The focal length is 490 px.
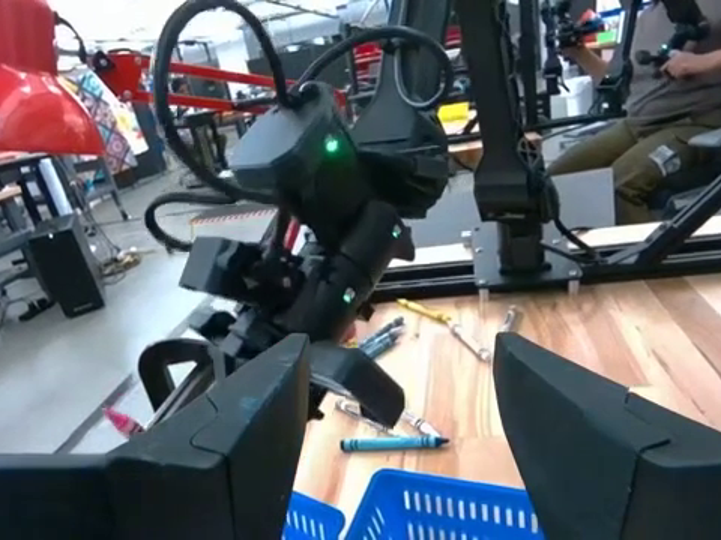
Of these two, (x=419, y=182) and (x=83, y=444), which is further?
(x=83, y=444)

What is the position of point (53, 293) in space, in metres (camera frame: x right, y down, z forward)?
(-2.003, 0.152, 3.148)

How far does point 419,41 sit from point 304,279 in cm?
19.6

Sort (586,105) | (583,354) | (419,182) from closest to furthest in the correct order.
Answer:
(419,182)
(583,354)
(586,105)

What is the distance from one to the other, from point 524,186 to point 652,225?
0.936 feet

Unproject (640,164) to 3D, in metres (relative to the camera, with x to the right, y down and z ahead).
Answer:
(0.859, -0.325, 1.485)

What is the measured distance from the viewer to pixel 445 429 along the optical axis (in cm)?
41.8

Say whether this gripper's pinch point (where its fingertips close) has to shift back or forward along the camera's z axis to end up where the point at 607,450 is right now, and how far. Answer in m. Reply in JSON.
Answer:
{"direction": "back", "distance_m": 0.044}

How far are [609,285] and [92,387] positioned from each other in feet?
7.861

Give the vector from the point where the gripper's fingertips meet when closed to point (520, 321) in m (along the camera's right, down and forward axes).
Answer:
(0.171, 0.039, 0.442)

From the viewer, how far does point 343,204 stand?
30.0cm

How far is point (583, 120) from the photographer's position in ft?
5.251

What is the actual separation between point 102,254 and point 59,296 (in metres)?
0.783

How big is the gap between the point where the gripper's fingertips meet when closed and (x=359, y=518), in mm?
217

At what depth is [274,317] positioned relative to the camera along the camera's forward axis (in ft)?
0.929

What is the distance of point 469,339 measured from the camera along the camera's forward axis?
533mm

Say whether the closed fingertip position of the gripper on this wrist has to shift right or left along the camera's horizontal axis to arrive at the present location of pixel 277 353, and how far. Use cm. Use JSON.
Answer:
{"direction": "left", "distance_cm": 2.6}

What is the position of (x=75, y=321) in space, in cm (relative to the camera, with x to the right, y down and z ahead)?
(-183.5, 33.4, 311.4)

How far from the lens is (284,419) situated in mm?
82

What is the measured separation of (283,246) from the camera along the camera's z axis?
0.931 ft

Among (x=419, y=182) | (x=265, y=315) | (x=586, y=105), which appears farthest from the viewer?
(x=586, y=105)

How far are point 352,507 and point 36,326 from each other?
11.524 feet

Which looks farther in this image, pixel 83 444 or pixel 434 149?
pixel 83 444

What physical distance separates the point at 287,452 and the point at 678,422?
0.199ft

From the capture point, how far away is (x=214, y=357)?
12.06 inches

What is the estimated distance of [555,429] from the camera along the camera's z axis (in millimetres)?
80

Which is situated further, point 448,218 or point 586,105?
point 586,105
